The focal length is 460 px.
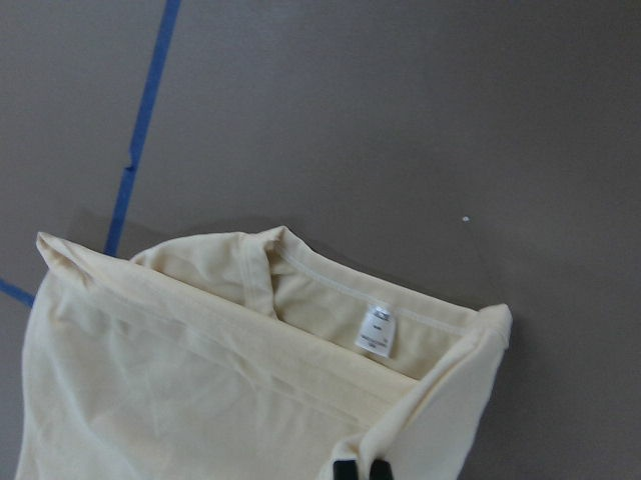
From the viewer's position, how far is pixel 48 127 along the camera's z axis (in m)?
0.32

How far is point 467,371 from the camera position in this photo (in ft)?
0.64

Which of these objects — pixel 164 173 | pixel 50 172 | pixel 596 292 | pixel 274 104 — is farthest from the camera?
pixel 50 172

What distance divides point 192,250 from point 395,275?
0.12 metres

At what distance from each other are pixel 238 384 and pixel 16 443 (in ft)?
0.73

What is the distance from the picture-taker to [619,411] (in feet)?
0.78

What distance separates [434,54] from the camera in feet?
0.80

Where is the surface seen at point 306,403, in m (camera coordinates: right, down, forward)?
(-0.009, 0.098, 0.275)

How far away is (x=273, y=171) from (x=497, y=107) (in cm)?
12.8

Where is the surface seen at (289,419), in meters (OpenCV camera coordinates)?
(-0.019, 0.109, 0.279)

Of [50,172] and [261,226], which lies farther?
[50,172]

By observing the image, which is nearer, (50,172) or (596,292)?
(596,292)

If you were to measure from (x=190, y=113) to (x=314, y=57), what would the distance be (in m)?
0.09

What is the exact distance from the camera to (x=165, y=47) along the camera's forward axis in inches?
11.37

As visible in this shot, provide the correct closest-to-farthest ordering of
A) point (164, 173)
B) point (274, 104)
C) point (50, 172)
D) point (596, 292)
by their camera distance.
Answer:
point (596, 292) → point (274, 104) → point (164, 173) → point (50, 172)

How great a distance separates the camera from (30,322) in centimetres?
34.2

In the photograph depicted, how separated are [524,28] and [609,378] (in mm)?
183

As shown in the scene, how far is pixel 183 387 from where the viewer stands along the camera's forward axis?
302mm

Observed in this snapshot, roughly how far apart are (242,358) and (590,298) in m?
0.20

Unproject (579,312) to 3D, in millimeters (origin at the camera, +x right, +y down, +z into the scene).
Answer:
(132, 38, 237)

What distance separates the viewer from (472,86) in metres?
0.24

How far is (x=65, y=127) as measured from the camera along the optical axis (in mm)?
319

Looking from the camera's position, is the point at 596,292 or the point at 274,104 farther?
the point at 274,104
